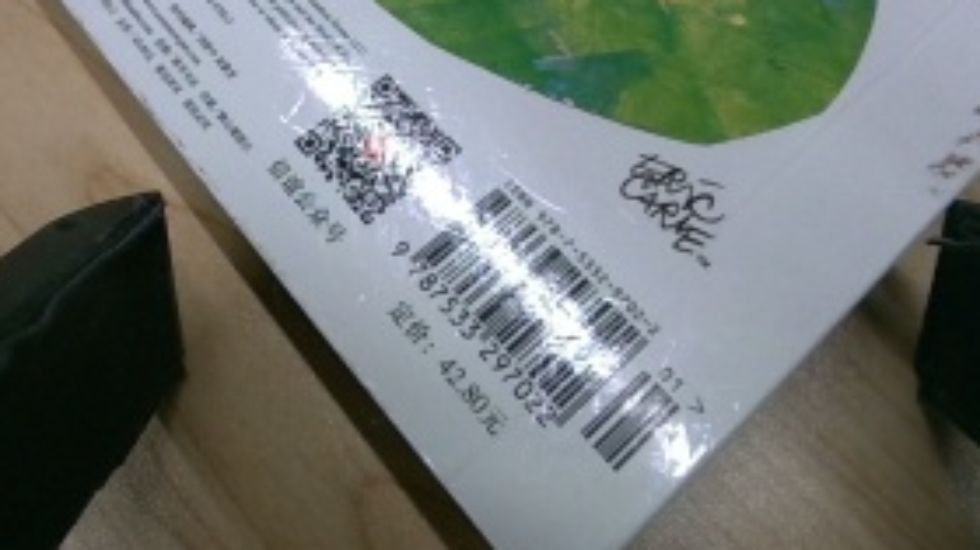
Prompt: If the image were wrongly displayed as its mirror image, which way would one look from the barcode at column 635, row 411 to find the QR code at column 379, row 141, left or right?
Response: right

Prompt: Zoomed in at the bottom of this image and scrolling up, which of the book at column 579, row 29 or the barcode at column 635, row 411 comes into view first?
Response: the barcode

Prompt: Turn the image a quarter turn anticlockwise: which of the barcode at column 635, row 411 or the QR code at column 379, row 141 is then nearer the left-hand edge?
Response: the QR code

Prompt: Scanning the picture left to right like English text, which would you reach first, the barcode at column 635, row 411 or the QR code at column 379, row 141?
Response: the QR code

